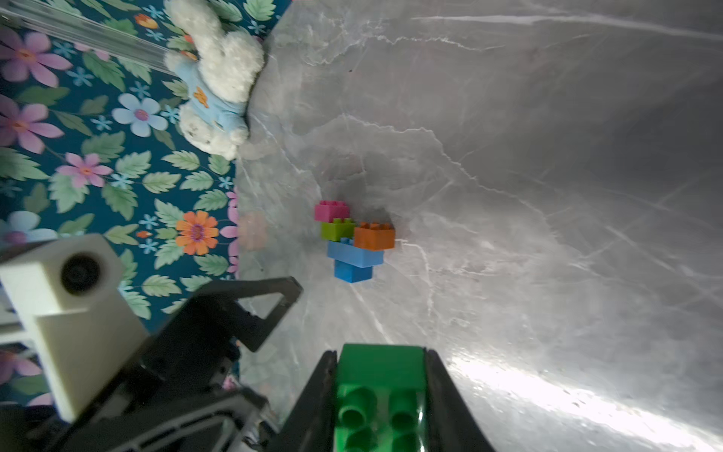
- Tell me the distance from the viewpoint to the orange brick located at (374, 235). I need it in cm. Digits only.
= 24.9
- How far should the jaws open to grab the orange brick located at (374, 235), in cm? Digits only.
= 2.9
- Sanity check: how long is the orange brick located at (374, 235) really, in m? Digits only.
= 0.043
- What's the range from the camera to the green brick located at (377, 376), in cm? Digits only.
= 8.3
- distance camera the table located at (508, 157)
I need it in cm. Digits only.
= 19.1
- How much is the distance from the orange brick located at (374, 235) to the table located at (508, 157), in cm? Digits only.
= 13.0
